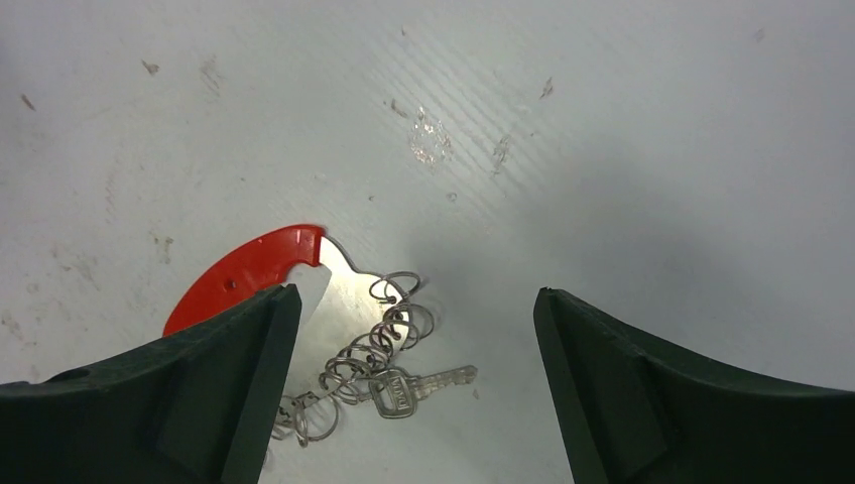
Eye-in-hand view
From the camera's view, can you rule out the silver key at (407,388) being to the right of the red grip?
no

Measuring in pixels up from the bottom edge of the photo, is the red grip at a greater height than the silver key at (407,388)?
yes

A lid slides in horizontally and hides the red grip only after hiding the silver key at (407,388). From which side of the image does it enter: left or right?
right

